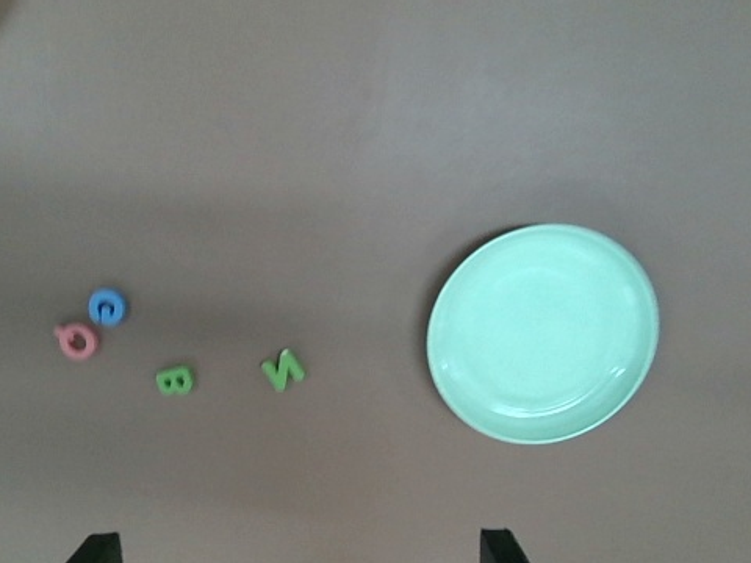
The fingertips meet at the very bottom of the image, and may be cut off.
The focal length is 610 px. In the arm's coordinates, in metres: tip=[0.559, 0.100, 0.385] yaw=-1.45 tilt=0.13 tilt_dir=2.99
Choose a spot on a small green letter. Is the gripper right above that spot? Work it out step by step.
Small green letter: at (287, 366)
Spot straight below the gripper: (340, 284)
Offset right in the image ≈ -0.049 m
Offset up in the image ≈ -0.076 m
Image right, in the arm's axes = (cos(yaw), sin(yaw)) = (cos(-1.45), sin(-1.45)) = (0.121, -0.993)
Image up, in the arm's axes = (-sin(yaw), cos(yaw)) = (0.993, 0.121)
Move = offset right × image right + offset up × image up = -0.049 × (0.121, -0.993) + (-0.076) × (0.993, 0.121) = (-0.081, 0.039) m
Goal = tip + move = (0.559, 0.100) + (-0.081, 0.039) = (0.478, 0.139) m
Length of the move = √((-0.081)² + 0.039²) = 0.090 m
Lined up (within 0.02 m)? 0.090 ≥ 0.02, so no
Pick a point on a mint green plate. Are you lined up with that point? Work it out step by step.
Mint green plate: at (545, 322)
Spot straight below the gripper: (340, 284)
Offset right in the image ≈ 0.183 m
Offset up in the image ≈ -0.035 m
Image right, in the arm's axes = (cos(yaw), sin(yaw)) = (cos(-1.45), sin(-1.45)) = (0.121, -0.993)
Image up, in the arm's axes = (-sin(yaw), cos(yaw)) = (0.993, 0.121)
Move = offset right × image right + offset up × image up = 0.183 × (0.121, -0.993) + (-0.035) × (0.993, 0.121) = (-0.013, -0.186) m
Goal = tip + move = (0.559, 0.100) + (-0.013, -0.186) = (0.546, -0.086) m
Length of the move = √((-0.013)² + (-0.186)²) = 0.186 m
Lined up (within 0.02 m)? 0.186 ≥ 0.02, so no
